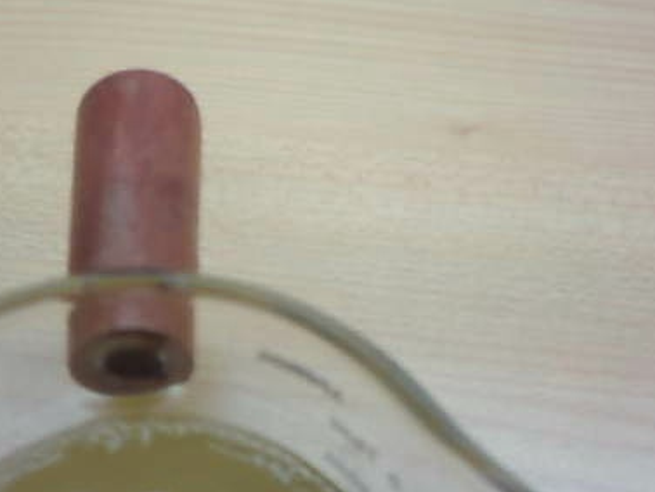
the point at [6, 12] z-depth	8.0 inches
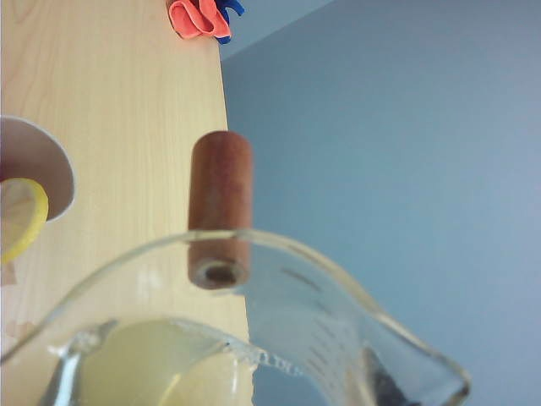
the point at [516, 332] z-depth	51.0 inches
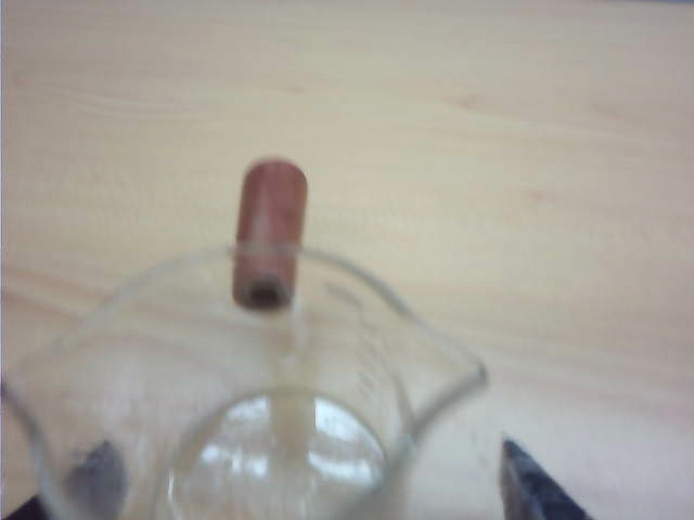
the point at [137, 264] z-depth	6.8 inches
